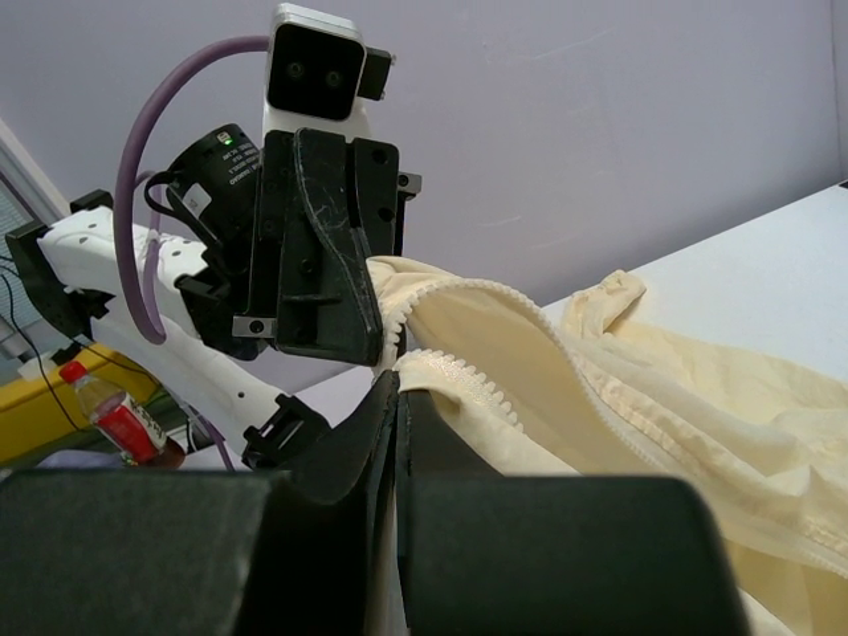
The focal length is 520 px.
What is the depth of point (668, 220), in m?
0.77
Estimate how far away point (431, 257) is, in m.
0.78
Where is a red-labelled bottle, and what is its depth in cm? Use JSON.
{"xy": [123, 422], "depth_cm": 76.7}
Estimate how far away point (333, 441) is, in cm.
9.3
